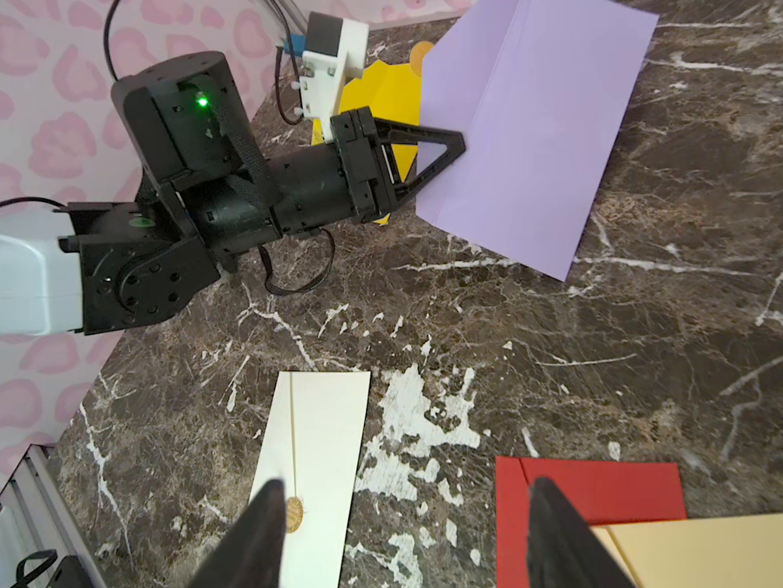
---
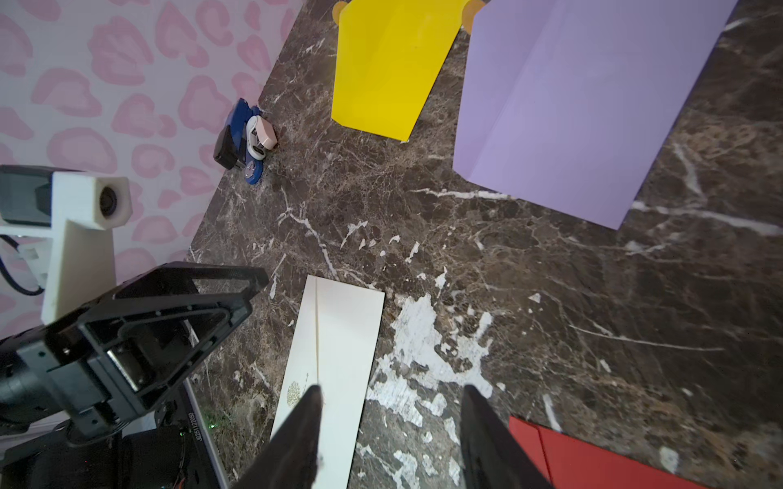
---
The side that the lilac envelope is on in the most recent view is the right.
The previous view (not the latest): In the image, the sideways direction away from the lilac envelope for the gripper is left.
